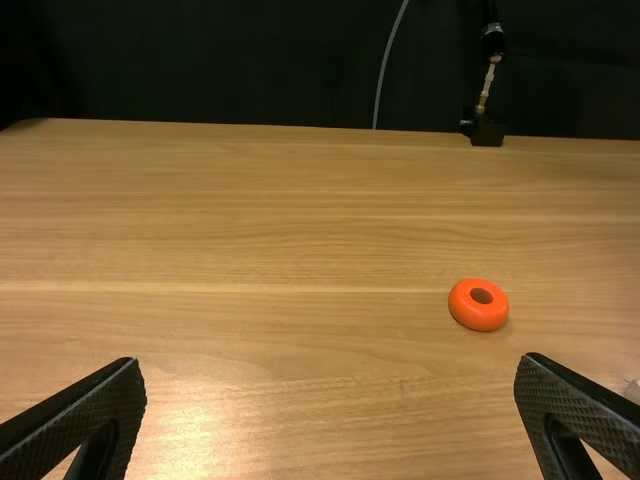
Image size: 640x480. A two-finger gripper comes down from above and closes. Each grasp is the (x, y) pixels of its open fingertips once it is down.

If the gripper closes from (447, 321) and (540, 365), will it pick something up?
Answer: No

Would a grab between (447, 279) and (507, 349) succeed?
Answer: Yes

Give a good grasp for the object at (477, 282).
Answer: [[434, 293], [519, 330]]

